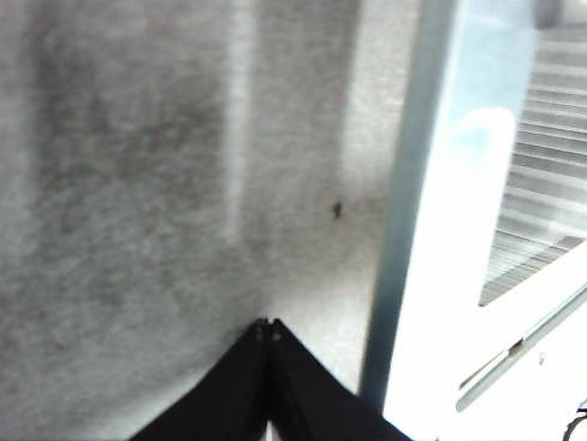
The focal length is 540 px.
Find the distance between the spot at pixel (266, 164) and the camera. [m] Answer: About 0.119 metres
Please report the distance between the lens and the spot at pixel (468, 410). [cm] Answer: About 18.8 centimetres
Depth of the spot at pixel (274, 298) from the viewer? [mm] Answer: About 135 millimetres
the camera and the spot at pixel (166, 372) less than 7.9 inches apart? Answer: Yes
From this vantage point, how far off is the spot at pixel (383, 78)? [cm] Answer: About 14.0 centimetres
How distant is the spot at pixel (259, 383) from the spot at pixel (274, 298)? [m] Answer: About 0.036 metres
